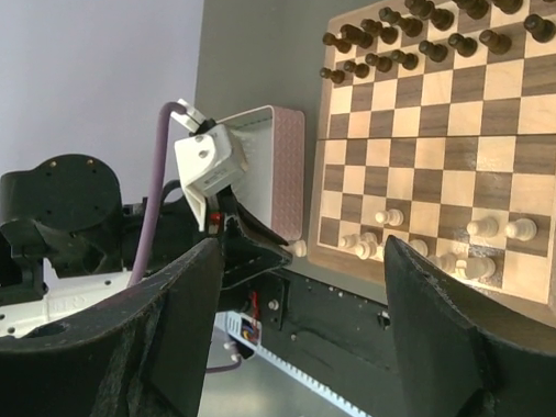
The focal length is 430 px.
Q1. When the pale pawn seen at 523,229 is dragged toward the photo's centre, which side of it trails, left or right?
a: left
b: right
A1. b: right

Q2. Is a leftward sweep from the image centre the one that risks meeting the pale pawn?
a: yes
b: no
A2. b: no

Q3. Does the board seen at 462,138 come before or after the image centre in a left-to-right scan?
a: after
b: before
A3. a: after

